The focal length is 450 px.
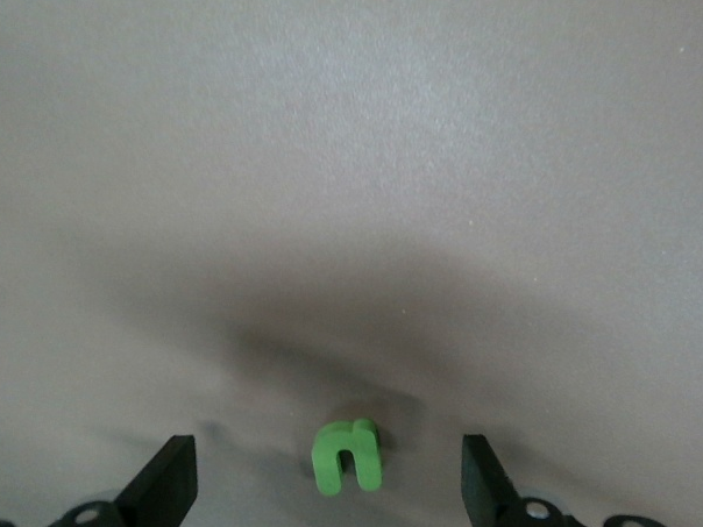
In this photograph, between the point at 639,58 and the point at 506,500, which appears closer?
the point at 506,500

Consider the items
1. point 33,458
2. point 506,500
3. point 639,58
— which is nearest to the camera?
point 506,500

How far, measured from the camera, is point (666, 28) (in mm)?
140

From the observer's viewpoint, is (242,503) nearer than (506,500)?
No

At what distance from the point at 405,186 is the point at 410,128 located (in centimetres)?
1.9

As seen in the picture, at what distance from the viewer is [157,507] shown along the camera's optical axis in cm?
12.1

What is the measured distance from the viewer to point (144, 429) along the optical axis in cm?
16.4

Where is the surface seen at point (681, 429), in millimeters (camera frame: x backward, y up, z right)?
(-158, -60, 119)

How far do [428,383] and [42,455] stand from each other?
146 mm

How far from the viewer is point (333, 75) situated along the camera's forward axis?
0.475ft

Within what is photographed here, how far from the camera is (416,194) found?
14.9 cm

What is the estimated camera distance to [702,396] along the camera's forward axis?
156 mm

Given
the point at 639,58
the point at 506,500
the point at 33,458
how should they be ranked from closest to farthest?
the point at 506,500
the point at 639,58
the point at 33,458

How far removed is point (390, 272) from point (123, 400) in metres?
0.107

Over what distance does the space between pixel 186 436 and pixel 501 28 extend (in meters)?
0.164

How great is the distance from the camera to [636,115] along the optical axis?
143mm

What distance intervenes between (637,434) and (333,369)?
0.112 metres

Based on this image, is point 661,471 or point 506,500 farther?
point 661,471

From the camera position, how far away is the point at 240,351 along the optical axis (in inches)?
6.26

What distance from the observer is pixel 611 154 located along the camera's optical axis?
145mm

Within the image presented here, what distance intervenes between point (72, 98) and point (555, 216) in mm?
163

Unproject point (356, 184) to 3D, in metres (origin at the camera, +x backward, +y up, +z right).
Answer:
(-0.150, 0.026, 0.002)

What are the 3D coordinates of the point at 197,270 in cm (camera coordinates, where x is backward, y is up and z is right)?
(-15.5, -0.2, -5.3)
